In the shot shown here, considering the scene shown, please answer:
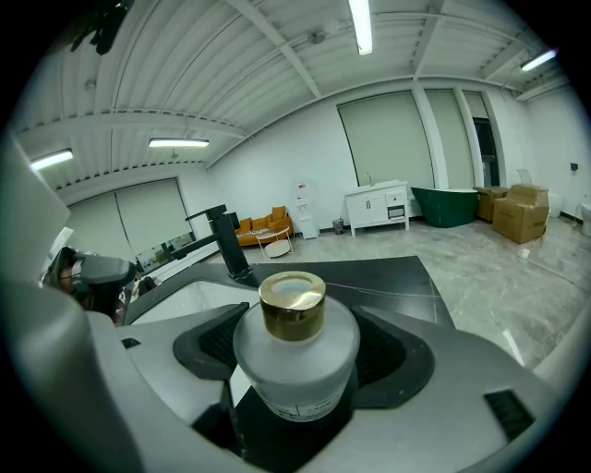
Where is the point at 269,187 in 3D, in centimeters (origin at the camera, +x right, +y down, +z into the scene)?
(-73.6, -131.9, 337.0)

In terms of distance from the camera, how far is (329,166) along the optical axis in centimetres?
266.7

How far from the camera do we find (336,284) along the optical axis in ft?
0.76

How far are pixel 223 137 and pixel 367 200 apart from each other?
3652mm

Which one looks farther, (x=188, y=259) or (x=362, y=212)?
(x=188, y=259)

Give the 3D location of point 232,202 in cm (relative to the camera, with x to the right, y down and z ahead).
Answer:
(-204.7, -112.9, 402.1)

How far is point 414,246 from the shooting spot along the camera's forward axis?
1.54 metres

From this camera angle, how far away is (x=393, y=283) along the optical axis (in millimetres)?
187

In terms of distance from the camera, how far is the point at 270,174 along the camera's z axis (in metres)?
3.23

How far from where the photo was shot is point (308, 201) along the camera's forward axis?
9.462 ft

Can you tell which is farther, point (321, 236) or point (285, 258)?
point (321, 236)

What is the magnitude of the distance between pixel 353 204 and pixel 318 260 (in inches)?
44.57

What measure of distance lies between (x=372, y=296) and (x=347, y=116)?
10.991 ft

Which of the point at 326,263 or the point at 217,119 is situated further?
the point at 217,119

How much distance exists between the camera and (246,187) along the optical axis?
3632mm

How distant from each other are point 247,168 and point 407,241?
3.93m

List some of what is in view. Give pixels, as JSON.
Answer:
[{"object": "bottle", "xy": [295, 360]}, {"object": "gold cap", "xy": [293, 302]}]

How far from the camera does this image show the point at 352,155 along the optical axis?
2.45 meters
